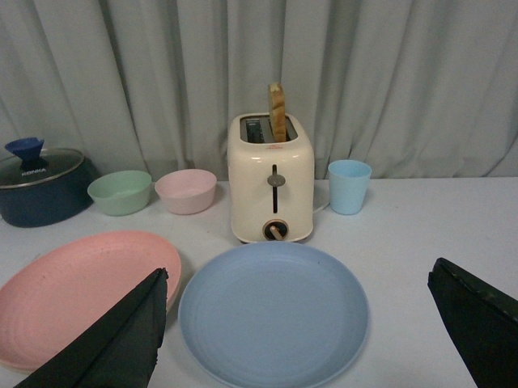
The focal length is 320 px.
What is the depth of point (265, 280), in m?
0.452
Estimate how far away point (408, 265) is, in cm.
48.0
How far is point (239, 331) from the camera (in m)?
0.381
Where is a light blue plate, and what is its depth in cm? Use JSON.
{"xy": [273, 313], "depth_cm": 40.4}
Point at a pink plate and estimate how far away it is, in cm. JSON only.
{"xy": [67, 288], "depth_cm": 44.2}
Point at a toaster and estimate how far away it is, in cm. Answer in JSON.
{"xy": [270, 173], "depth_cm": 45.0}
